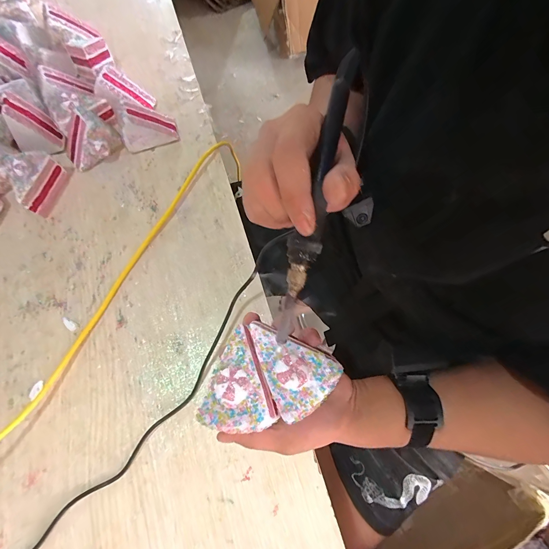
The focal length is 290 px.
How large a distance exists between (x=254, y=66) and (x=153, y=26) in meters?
1.12

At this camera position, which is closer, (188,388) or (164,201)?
(188,388)

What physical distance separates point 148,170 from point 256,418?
450mm

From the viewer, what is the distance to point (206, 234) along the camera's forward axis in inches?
18.12

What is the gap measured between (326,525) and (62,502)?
0.32 meters

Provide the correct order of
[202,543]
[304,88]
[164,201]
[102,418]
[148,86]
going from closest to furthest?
[202,543]
[102,418]
[164,201]
[148,86]
[304,88]

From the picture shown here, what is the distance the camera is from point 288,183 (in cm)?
16.8

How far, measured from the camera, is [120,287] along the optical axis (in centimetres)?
43.1

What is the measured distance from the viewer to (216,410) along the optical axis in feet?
0.80

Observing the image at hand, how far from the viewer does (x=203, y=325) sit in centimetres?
41.5

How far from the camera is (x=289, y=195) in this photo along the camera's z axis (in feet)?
0.56

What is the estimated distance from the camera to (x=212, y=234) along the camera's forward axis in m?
0.46

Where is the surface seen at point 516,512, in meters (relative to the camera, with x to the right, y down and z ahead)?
(0.339, 0.333, 0.403)

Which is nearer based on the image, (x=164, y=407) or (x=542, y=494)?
(x=164, y=407)

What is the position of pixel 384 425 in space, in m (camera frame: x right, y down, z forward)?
(0.107, 0.147, 0.279)

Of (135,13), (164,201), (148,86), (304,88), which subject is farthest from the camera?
(304,88)

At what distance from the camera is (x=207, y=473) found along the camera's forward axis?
1.176ft

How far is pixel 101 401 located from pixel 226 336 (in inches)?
7.36

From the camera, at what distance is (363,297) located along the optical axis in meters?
0.38

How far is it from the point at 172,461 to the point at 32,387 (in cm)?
21.4

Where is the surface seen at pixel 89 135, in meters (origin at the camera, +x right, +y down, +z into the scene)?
(-0.294, -0.222, 0.458)

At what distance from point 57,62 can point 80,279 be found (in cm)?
40.5

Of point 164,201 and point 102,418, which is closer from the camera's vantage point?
point 102,418
